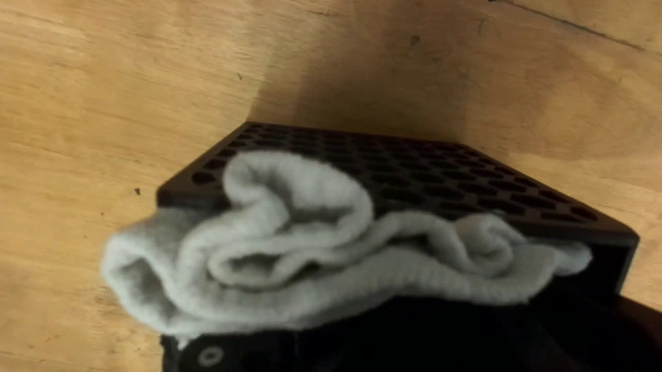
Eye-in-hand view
Checking: how far is point <454, 65> from my camera right now in inches? Digits only. -> 8.6
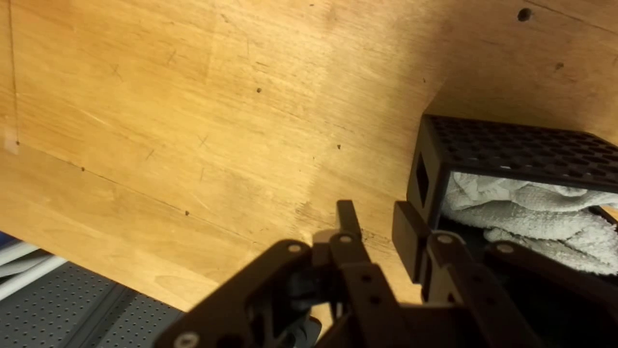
Checking: how far is point <163, 43> from my camera right now in inches? Digits only. -> 13.4
